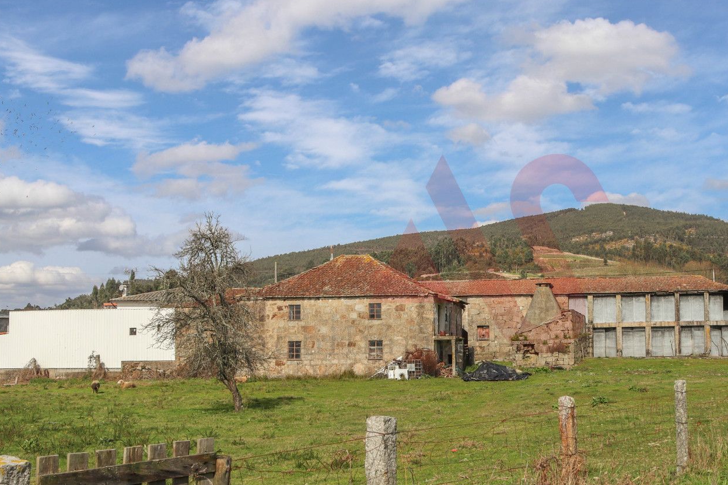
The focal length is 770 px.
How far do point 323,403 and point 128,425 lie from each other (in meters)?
8.56

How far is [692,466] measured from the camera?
9.42 m

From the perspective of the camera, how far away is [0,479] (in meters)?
3.63

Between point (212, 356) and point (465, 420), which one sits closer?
point (465, 420)

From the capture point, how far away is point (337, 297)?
142ft

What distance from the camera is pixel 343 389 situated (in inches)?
1326

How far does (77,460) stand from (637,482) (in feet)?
21.4

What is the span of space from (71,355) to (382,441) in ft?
155

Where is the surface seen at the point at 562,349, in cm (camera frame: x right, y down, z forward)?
(1139, 616, 4314)

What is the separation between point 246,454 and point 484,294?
1705 inches

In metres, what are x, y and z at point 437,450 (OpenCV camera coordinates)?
(1.29, 3.68, 13.37)

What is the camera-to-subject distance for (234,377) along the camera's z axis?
26768 mm

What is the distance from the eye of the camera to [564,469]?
7.73 metres

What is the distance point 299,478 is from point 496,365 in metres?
27.1

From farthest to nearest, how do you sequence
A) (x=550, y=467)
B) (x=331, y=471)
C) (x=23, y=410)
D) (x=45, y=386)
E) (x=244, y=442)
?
(x=45, y=386)
(x=23, y=410)
(x=244, y=442)
(x=331, y=471)
(x=550, y=467)

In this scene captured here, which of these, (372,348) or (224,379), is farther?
(372,348)

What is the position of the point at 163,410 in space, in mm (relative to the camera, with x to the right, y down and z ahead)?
(-6546, 5540, 25478)

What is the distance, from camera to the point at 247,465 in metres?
13.0

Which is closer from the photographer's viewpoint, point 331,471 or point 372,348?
point 331,471

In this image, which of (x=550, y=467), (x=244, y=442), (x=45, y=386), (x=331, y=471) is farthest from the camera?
(x=45, y=386)

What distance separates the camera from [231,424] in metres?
21.0

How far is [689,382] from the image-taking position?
92.9ft

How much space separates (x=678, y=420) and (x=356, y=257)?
37353 millimetres
